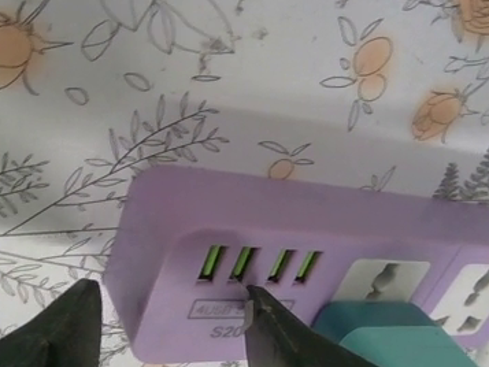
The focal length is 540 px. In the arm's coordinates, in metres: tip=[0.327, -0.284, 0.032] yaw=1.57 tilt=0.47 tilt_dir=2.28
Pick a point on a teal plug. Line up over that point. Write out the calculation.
Teal plug: at (392, 334)
Where the gripper would land: (170, 293)
Gap right in the image ≈ 0.061 m
Gap up in the image ≈ -0.016 m
Image right, in the arm's axes = (cos(yaw), sin(yaw)) = (cos(1.57), sin(1.57)) = (0.001, 1.000)
Image up, in the arm's axes = (-sin(yaw), cos(yaw)) = (-1.000, 0.001)
Move = gap right × image right + gap up × image up = 0.061 × (0.001, 1.000) + (-0.016) × (-1.000, 0.001) = (0.016, 0.061) m
Goal = tip + move = (0.327, -0.284) + (0.016, 0.061) = (0.343, -0.223) m
Distance to move = √(0.016² + 0.061²) = 0.063 m
Lined up before moving (within 0.02 m)? 0.063 ≥ 0.02, so no
